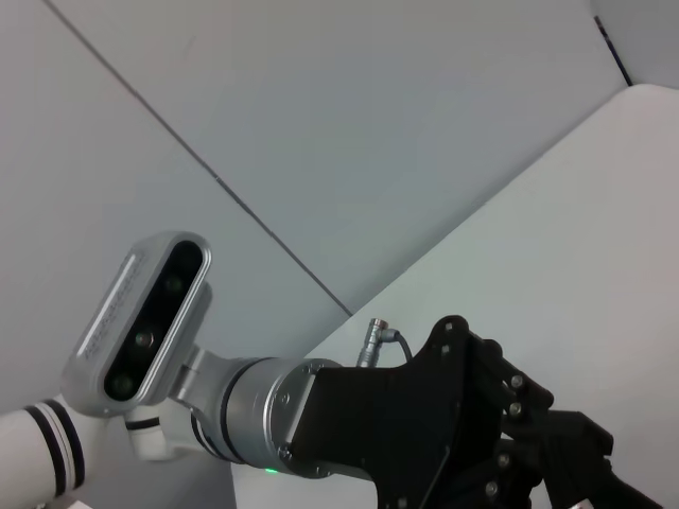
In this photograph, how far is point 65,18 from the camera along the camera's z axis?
1.857 feet

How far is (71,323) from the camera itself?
2.221ft

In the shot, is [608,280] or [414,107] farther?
[414,107]

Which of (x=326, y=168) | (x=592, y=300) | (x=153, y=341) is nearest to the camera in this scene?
(x=153, y=341)

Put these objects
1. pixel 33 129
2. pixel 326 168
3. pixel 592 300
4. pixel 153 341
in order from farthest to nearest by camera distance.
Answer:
pixel 326 168 > pixel 33 129 > pixel 592 300 > pixel 153 341

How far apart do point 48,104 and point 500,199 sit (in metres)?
0.465

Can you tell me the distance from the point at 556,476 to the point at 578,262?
40.0cm

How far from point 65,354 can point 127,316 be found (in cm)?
45.3

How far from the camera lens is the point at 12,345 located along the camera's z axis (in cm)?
67.1

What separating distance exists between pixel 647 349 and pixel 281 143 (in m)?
0.391

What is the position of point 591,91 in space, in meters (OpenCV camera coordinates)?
(0.279, -0.188, 0.741)

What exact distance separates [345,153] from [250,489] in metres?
0.355

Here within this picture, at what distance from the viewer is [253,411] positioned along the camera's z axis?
0.999 feet

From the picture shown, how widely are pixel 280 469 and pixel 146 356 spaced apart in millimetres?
81

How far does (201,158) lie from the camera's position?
64.3cm

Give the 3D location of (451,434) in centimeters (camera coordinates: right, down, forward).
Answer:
(3.6, 6.1, 22.1)

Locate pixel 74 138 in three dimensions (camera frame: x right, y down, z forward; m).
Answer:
(-0.255, -0.110, 0.606)

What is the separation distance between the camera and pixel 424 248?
0.759 m

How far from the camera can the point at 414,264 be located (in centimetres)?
72.5

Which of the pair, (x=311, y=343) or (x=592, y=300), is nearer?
(x=592, y=300)

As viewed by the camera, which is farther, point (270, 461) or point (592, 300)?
point (592, 300)

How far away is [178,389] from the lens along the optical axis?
32.5 cm

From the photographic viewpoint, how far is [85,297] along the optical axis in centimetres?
66.9
